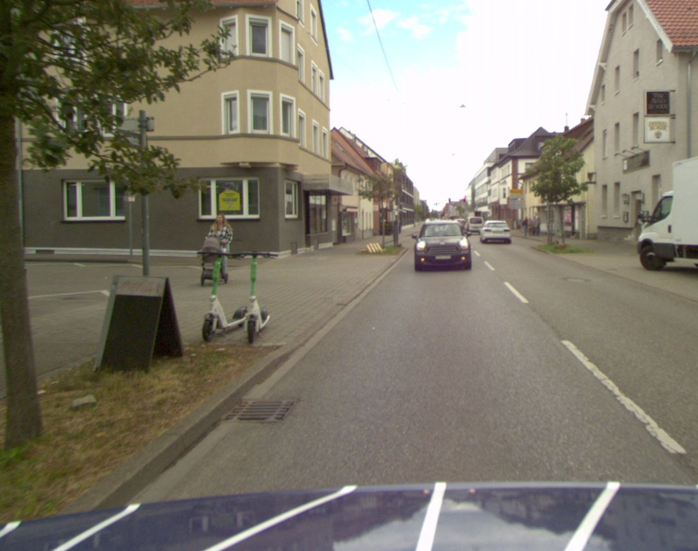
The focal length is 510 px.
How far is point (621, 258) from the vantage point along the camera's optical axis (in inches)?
731

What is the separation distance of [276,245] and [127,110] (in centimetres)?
1732

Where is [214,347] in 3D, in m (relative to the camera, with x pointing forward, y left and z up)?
(7.44, 1.69, -0.94)

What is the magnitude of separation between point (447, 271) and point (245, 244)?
886 cm

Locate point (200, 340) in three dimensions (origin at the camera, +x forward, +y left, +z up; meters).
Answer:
(7.02, 1.76, -0.78)

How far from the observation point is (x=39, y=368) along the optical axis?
6.85 meters

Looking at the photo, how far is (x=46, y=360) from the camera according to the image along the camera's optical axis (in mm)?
7154

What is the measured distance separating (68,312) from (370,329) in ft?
19.9

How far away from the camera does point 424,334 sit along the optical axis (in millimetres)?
7437

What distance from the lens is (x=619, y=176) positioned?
24481mm

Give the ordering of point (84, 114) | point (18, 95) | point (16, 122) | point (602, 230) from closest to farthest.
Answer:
1. point (84, 114)
2. point (18, 95)
3. point (16, 122)
4. point (602, 230)

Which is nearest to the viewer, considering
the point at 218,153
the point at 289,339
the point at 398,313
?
the point at 289,339

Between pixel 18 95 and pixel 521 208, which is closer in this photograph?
pixel 18 95

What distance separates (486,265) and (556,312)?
900 cm

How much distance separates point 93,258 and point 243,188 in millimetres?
7128

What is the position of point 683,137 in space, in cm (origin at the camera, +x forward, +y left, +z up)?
(1738, -1296, 525)

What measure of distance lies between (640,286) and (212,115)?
55.3ft

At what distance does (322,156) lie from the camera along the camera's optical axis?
2743cm

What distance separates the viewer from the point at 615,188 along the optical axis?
2509 cm

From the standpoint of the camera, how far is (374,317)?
30.1 feet

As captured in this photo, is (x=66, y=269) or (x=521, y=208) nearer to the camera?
(x=66, y=269)

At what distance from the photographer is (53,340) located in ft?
27.0

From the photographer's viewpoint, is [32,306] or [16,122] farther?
[32,306]
